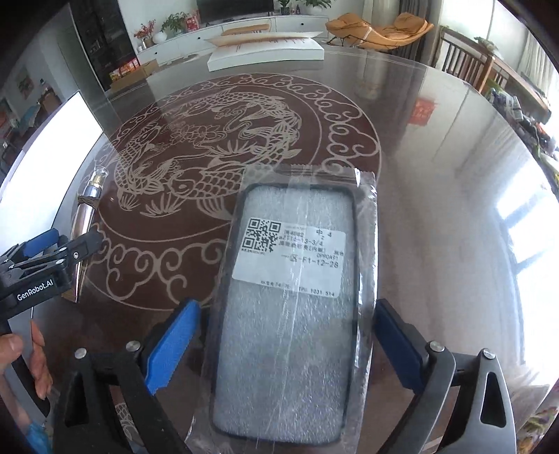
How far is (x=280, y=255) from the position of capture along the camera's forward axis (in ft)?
0.377

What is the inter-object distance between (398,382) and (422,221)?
0.375 ft

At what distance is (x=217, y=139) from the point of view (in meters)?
0.185

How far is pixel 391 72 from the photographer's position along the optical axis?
26.9 cm

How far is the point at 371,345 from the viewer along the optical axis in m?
0.094

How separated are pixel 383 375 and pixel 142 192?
0.770 feet

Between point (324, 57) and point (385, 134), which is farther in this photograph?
point (324, 57)

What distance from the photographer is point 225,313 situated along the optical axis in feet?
0.340

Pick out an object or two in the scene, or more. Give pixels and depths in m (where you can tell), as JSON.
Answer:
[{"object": "bagged phone case", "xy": [293, 300], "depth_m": 0.104}, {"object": "flat white box", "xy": [265, 52]}]

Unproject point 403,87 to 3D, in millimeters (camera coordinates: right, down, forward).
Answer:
(192, -244, 239)

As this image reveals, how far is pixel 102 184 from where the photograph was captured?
0.178 m

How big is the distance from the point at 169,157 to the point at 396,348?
0.233 metres

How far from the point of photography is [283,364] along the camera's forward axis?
0.091 m

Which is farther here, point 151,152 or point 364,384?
point 151,152

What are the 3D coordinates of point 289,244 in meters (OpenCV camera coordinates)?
(0.004, 0.003, 0.117)

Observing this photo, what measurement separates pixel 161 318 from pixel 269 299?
7.6 cm

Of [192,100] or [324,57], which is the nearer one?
[192,100]

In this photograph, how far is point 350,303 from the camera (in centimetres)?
10.2
